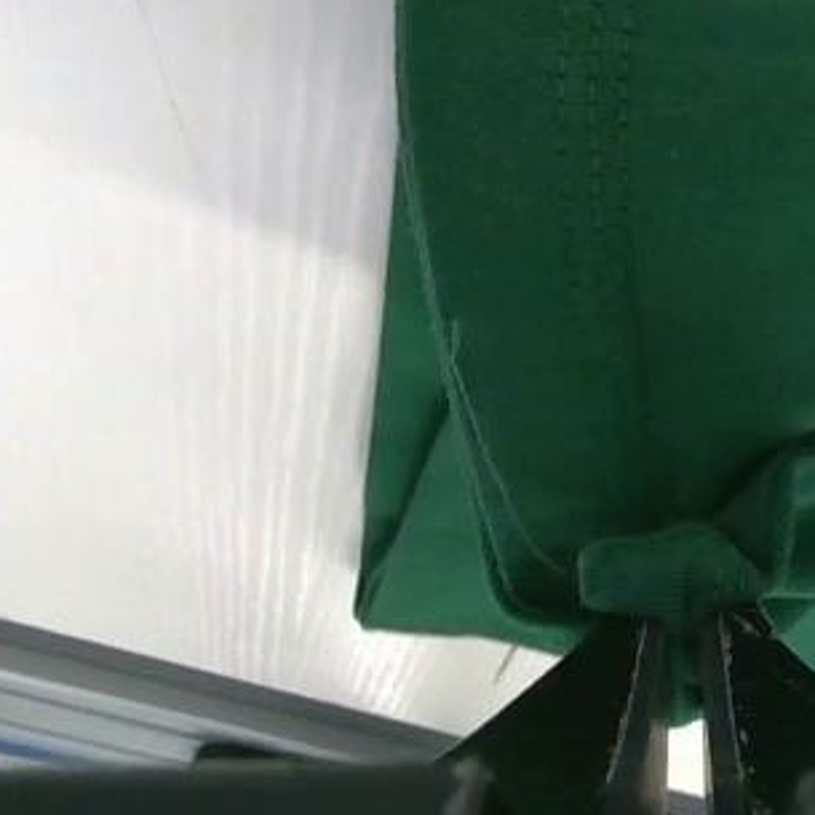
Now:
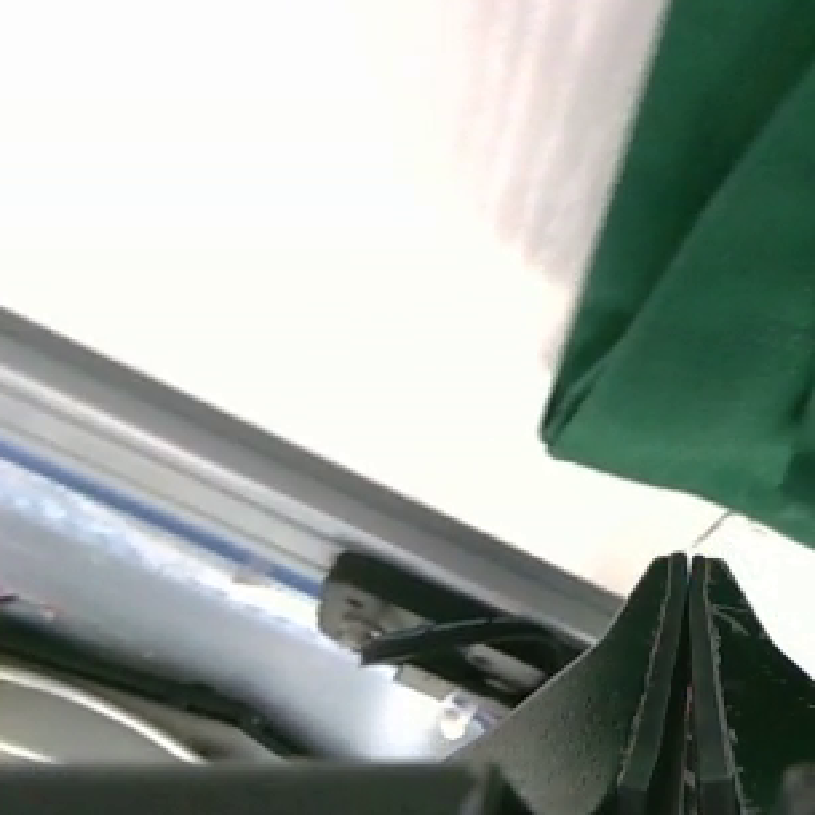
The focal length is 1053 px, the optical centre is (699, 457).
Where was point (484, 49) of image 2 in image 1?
[274, 365]
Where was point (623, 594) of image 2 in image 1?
[454, 727]
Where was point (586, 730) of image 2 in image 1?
on the gripper
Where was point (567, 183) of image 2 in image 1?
[345, 435]
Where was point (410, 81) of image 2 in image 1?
[225, 388]
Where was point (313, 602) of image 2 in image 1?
hidden
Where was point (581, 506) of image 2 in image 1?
[403, 660]
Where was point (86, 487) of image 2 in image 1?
out of view
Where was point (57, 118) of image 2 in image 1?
out of view
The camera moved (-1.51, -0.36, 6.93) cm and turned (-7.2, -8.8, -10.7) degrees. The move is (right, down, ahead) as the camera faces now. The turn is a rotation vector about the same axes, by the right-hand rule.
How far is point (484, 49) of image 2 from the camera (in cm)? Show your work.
In image 1: (274, 365)
Lens distortion: small
Corrected for the turn = (274, 365) rotated by (7.2, 8.8, 10.7) degrees = (480, 176)
Disparity in y = 176 - 49 = 127 px
Pixels from centre = 176 - 457 = -281 px
Depth = (focal length × move down - pixels from centre × move ahead) / disparity = (1053 × (-0.36) - (-281) × 6.93) / 127 = (-379.08 - (-1947.33)) / 127 = 1568.25 / 127 = 12.3 cm
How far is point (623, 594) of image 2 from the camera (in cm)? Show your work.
In image 1: (454, 727)
Lens distortion: small
Corrected for the turn = (454, 727) rotated by (7.2, 8.8, 10.7) degrees = (591, 552)
Disparity in y = 552 - 594 = -42 px
Pixels from centre = 552 - 457 = 95 px
Depth = (focal length × move down - pixels from centre × move ahead) / disparity = (1053 × (-0.36) - 95 × 6.93) / (-42) = (-379.08 - 658.35) / (-42) = -1037.43 / (-42) = 24.7 cm
